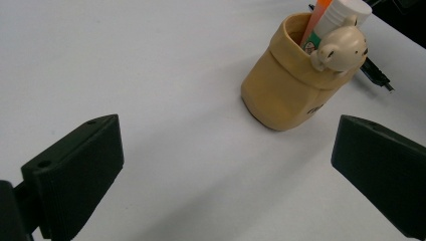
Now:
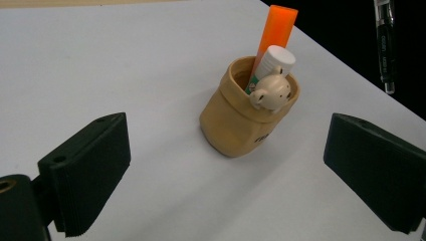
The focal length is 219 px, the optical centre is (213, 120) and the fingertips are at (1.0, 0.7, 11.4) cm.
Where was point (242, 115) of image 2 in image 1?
[298, 80]
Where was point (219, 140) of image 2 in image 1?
[264, 111]
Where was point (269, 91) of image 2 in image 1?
[341, 46]
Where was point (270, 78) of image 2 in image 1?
[342, 31]
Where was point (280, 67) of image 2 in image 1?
[355, 17]
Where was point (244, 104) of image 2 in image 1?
[302, 66]
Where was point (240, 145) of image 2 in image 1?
[290, 116]
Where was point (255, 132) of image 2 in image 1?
[311, 101]
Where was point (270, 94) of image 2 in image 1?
[343, 50]
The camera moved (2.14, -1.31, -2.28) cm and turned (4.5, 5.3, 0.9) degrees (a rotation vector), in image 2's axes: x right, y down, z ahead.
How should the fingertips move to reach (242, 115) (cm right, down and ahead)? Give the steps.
In image 1: (298, 80)
Lens distortion: small
Corrected for the turn = (298, 80) rotated by (-4.5, -5.3, -0.9) degrees = (274, 97)
Disparity in x = 274 - 242 = 32 px
Pixels from centre = 274 - 213 = 61 px
Depth = (focal length * move right - pixels from centre * move ahead) / disparity = (219 * 2.14 - 61 * (-2.28)) / 32 = (468.66 - (-139.08)) / 32 = 607.74 / 32 = 19.0 cm
Right of the camera = (x - centre x) * depth / focal length = (242 - 213) * 19.0 / 219 = 2.5 cm
Down from the camera = (y - centre y) * depth / focal length = (115 - 120) * 19.0 / 219 = -0.4 cm
Offset = (right, down, depth) - fingertips = (2.5, -0.4, 19.0) - (1.0, 0.7, 11.4) = (1.5, -1.1, 7.6) cm
Would the fingertips close on that exact spot? no
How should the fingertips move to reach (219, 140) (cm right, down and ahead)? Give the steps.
In image 1: (264, 111)
Lens distortion: small
Corrected for the turn = (264, 111) rotated by (-4.5, -5.3, -0.9) degrees = (243, 128)
Disparity in x = 243 - 219 = 24 px
Pixels from centre = 243 - 213 = 30 px
Depth = (focal length * move right - pixels from centre * move ahead) / disparity = (219 * 2.14 - 30 * (-2.28)) / 24 = (468.66 - (-68.4)) / 24 = 537.06 / 24 = 22.4 cm
Right of the camera = (x - centre x) * depth / focal length = (219 - 213) * 22.4 / 219 = 0.6 cm
Down from the camera = (y - centre y) * depth / focal length = (140 - 120) * 22.4 / 219 = 2.0 cm
Offset = (right, down, depth) - fingertips = (0.6, 2.0, 22.4) - (1.0, 0.7, 11.4) = (-0.4, 1.3, 11.0) cm
Would the fingertips close on that exact spot? no
